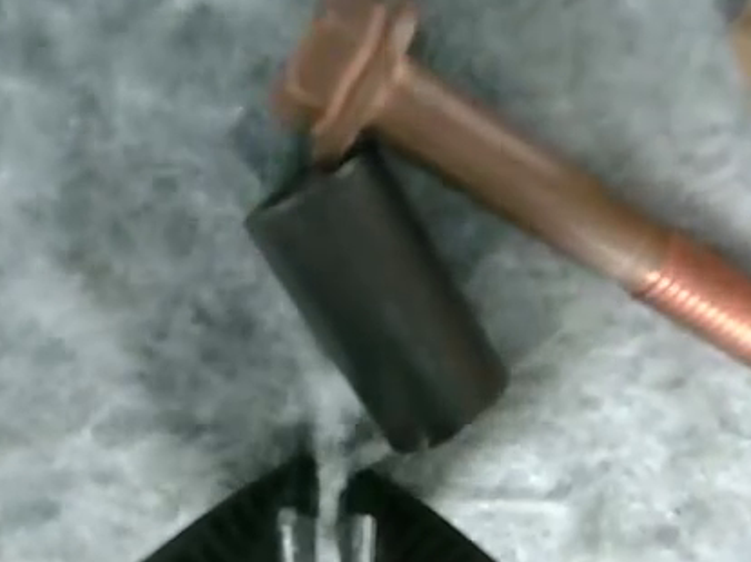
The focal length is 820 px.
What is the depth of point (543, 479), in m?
0.104
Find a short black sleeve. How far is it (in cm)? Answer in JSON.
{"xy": [378, 292], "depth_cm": 8.8}
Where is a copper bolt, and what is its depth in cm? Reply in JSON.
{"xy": [501, 176], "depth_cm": 8.4}
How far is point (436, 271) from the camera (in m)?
0.090
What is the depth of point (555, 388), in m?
0.099
